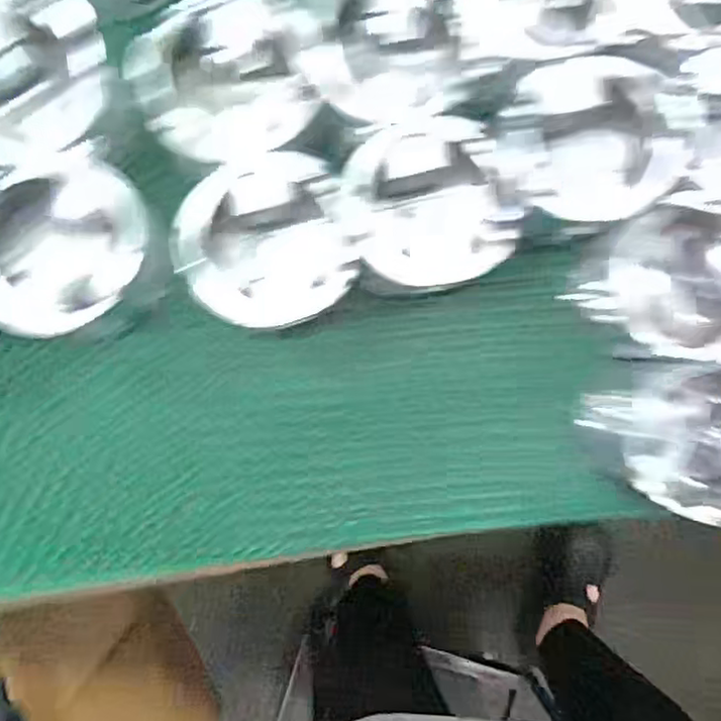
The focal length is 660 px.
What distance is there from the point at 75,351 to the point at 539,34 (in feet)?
1.125

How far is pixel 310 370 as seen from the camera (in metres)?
0.452

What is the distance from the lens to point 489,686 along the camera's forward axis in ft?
3.727

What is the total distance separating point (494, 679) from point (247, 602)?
0.450 metres

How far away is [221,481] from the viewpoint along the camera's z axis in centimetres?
43.9

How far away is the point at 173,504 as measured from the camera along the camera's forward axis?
1.425ft

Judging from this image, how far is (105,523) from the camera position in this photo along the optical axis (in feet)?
1.410

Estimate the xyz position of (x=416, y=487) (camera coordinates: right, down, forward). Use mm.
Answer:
(38, 89, 459)

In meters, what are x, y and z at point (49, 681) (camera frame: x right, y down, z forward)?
(-0.294, 0.303, 0.607)

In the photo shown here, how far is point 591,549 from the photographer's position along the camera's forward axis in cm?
109.0

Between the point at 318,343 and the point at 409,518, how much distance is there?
13.6 centimetres

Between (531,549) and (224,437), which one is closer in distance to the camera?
(224,437)

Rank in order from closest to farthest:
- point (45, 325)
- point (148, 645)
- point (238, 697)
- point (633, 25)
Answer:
point (45, 325)
point (633, 25)
point (148, 645)
point (238, 697)

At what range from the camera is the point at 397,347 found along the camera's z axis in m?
0.465

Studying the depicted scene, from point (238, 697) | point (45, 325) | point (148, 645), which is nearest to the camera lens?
point (45, 325)

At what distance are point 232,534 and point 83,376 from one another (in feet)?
0.473

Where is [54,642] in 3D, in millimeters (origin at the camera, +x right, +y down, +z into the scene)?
(-308, 284, 646)

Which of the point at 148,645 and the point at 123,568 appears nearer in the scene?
the point at 123,568

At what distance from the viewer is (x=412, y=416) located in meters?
0.465

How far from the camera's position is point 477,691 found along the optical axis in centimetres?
114.3

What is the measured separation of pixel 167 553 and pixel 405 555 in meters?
0.829

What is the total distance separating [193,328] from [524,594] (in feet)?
2.969

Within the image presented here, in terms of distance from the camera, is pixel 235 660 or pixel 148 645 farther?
pixel 235 660
